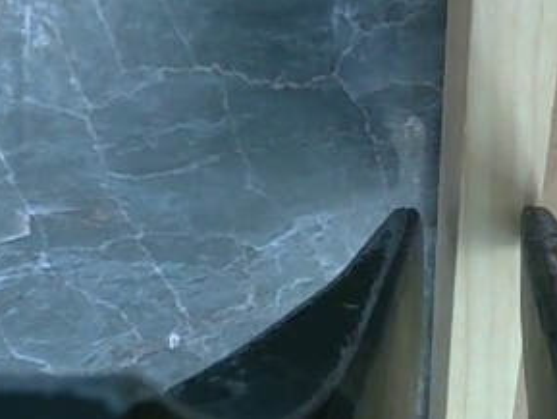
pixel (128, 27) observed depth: 13 cm
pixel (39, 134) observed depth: 15 cm
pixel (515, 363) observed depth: 18 cm
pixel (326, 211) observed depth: 16 cm
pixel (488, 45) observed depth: 13 cm
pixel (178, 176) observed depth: 15 cm
